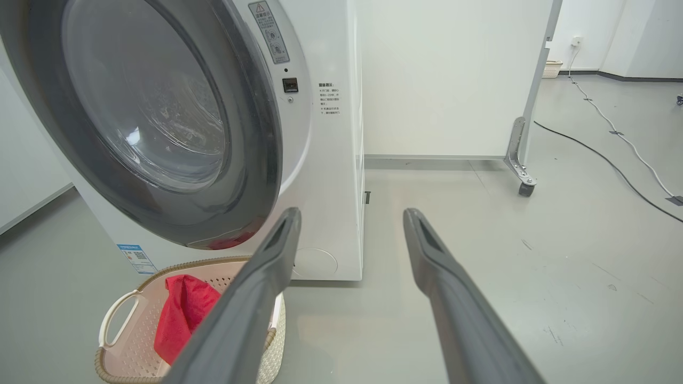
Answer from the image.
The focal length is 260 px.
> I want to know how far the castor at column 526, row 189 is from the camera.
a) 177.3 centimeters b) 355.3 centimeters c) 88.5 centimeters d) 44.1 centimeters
c
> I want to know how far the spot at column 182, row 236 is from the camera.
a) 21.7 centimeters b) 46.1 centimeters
b
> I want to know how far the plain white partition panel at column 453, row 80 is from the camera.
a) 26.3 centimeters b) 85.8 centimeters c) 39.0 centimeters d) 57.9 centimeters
b
